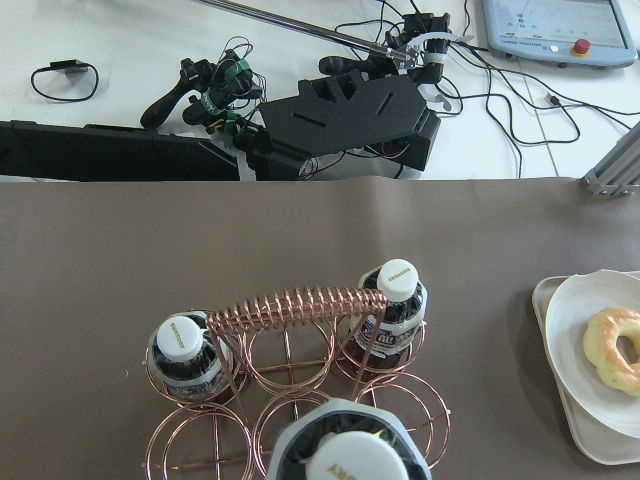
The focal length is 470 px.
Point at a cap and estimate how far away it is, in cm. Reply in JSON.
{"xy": [178, 335], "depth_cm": 32.6}
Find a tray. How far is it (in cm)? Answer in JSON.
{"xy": [607, 447], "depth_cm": 51.0}
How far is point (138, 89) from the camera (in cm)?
84.5
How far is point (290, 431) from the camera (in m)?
0.198
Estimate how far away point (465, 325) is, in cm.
56.8
